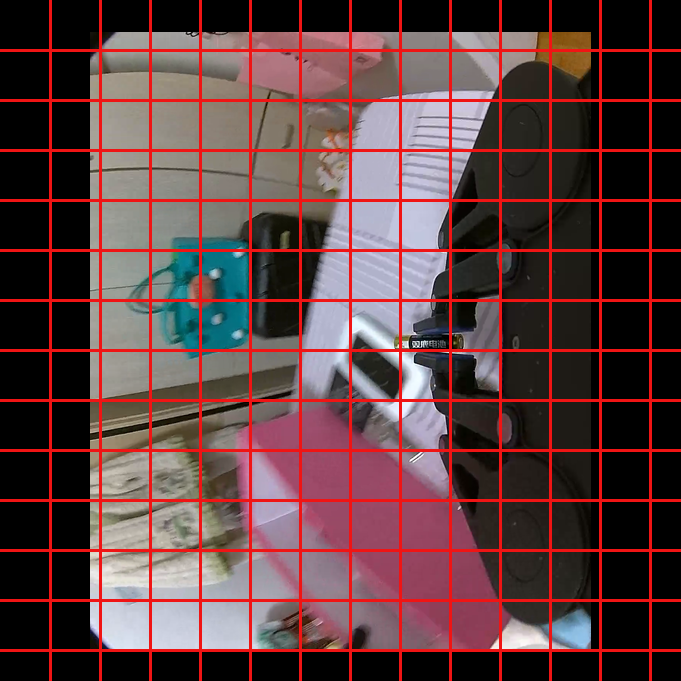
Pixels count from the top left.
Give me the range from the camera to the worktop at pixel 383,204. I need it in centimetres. 24.2 cm
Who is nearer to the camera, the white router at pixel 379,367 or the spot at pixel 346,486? the spot at pixel 346,486
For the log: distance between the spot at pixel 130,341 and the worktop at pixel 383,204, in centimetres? 85.8 cm
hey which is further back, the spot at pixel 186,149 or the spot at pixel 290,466 the spot at pixel 186,149
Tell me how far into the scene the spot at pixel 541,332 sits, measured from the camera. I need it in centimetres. 4.7 cm
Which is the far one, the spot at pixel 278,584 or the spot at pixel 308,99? the spot at pixel 278,584
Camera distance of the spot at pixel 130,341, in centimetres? 68.4 cm
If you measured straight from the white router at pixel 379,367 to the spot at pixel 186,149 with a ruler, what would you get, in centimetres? 86.8 cm
